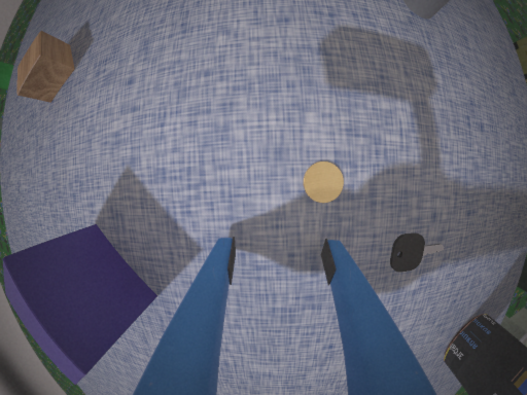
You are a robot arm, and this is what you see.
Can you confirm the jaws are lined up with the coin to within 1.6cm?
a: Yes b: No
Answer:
b: No
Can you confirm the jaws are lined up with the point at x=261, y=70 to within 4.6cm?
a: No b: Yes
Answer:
a: No
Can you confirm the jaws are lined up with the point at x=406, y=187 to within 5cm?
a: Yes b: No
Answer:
b: No
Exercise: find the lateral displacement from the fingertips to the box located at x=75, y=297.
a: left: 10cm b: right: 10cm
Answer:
a: left: 10cm
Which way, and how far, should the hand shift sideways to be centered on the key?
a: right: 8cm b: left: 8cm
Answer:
a: right: 8cm
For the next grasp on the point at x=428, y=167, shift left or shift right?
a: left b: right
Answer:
b: right
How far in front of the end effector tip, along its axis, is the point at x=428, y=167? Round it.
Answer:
2cm
